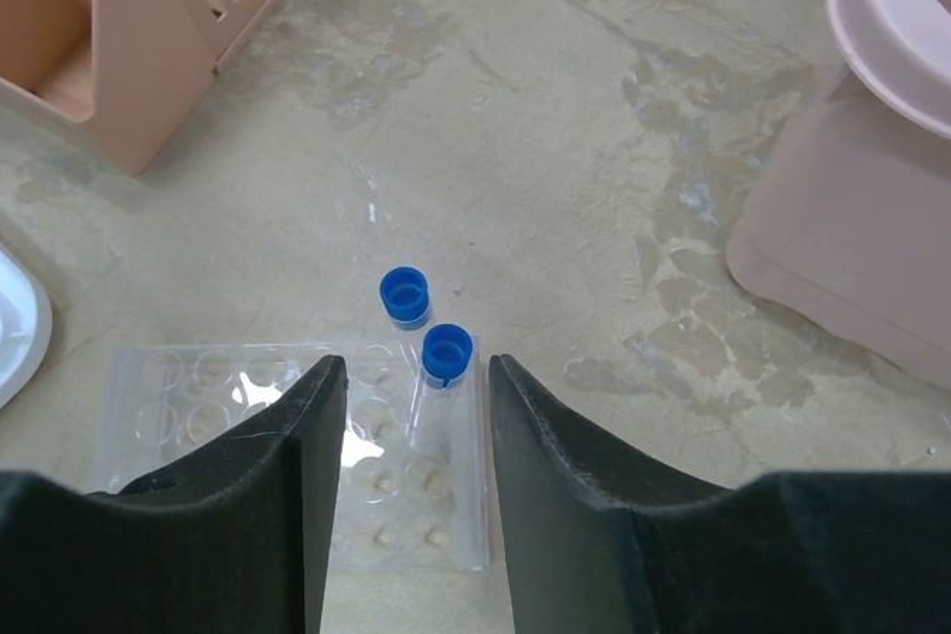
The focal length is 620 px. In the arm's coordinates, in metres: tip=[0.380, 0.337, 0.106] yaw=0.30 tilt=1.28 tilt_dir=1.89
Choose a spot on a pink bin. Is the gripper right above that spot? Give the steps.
Pink bin: pixel (872, 237)
Where the gripper would land: (440, 435)
Gap right in the image ≈ 0.122 m
Gap up in the image ≈ 0.036 m
Image right, in the arm's axes = (cos(yaw), sin(yaw)) = (cos(0.30), sin(0.30)) = (0.955, 0.296)
Image up, in the arm's axes = (-sin(yaw), cos(yaw)) = (-0.296, 0.955)
Move = gap right × image right + gap up × image up = 0.122 × (0.955, 0.296) + 0.036 × (-0.296, 0.955) = (0.106, 0.070) m
New position = tip + move = (0.380, 0.337) + (0.106, 0.070) = (0.486, 0.407) m
Distance to move = √(0.106² + 0.070²) = 0.127 m
Lined up (within 0.02 m)? 0.127 ≥ 0.02, so no
